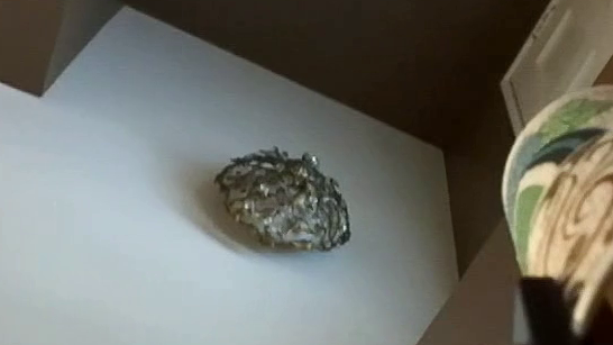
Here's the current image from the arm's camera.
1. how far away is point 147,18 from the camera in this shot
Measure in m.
approx. 2.885 m
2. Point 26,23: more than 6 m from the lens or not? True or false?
false
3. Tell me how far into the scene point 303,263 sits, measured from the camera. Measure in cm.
approx. 201.7 cm
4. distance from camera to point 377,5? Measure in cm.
approx. 274.2 cm
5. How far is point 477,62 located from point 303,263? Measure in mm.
approx. 1131 mm
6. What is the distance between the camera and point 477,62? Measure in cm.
approx. 277.9 cm
